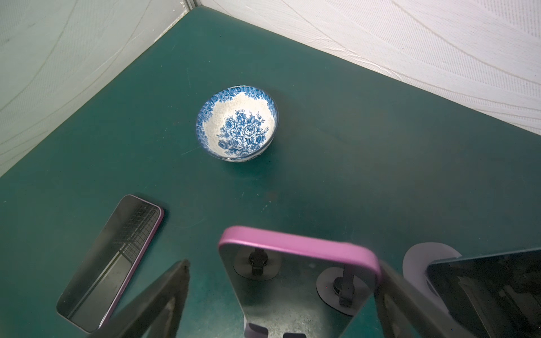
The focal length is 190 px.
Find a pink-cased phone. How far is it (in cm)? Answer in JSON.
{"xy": [292, 278], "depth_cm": 8.9}
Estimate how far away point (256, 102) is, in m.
0.302
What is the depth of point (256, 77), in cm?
37.8
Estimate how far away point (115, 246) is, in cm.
25.8
